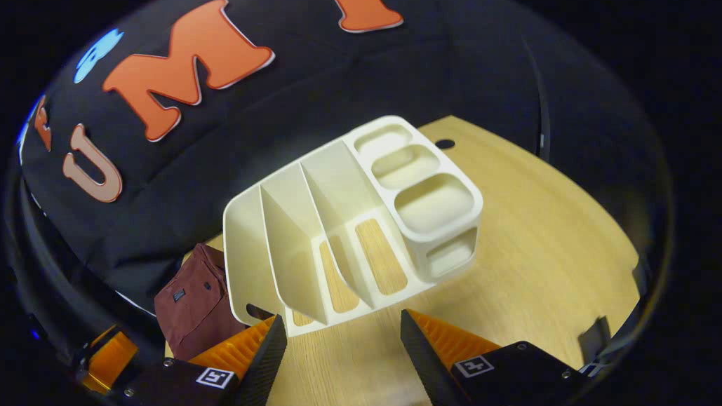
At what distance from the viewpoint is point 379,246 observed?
1.234 feet

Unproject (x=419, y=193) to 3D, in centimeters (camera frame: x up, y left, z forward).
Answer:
(1.3, -6.7, 25.2)

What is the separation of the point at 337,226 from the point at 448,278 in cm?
22.9

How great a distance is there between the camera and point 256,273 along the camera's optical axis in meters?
0.341

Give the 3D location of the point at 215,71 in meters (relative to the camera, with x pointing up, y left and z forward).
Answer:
(0.319, 0.276, 0.310)

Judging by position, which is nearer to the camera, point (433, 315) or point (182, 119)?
point (433, 315)

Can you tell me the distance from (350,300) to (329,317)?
0.046 metres

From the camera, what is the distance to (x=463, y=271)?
28.6cm

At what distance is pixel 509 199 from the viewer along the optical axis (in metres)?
0.349

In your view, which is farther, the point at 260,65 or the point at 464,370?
the point at 260,65

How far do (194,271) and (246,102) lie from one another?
44.1 centimetres

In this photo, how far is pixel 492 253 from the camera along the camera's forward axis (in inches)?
11.39

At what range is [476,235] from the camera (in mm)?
241

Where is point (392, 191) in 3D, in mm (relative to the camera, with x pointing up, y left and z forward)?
(14, -35, 249)

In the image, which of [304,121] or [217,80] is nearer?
[217,80]

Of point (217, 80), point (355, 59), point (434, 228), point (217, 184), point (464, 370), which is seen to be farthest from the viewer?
point (217, 184)

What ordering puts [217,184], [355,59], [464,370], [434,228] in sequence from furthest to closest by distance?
[217,184], [355,59], [434,228], [464,370]

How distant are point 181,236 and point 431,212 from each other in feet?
2.427

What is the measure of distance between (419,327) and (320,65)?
0.522 m

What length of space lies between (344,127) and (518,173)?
421mm

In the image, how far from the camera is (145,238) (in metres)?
0.476

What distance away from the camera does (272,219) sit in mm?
339

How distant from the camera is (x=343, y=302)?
315 mm
